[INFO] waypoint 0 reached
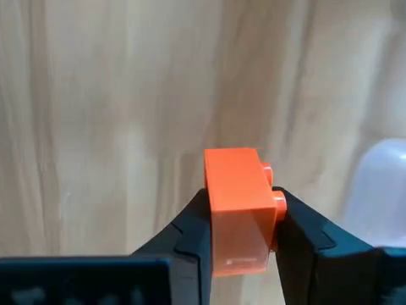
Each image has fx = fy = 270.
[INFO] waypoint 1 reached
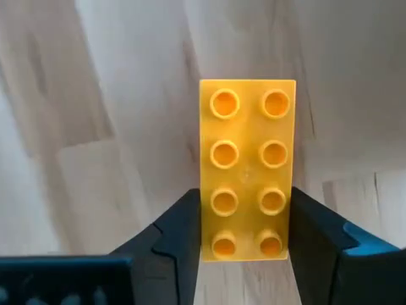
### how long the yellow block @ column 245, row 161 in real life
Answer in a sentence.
I make the yellow block @ column 245, row 161 about 60 millimetres.

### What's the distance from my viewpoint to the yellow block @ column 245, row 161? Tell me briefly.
88 millimetres, roughly.

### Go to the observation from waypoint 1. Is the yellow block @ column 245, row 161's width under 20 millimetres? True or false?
False

